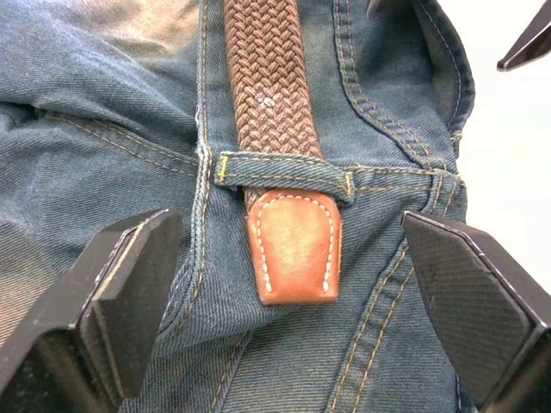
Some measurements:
Prompt: Is the spot at pixel 510,370 less than 1 inch from the camera?
Response: no

Prompt: Straight-line distance, the belt at 268,95 to the spot at pixel 394,127?
Response: ~2.3 inches

Prompt: The shorts at 103,111 — depth?
Response: ~5.1 inches

Prompt: Estimate depth: the belt at 268,95.
Response: ~5.3 inches

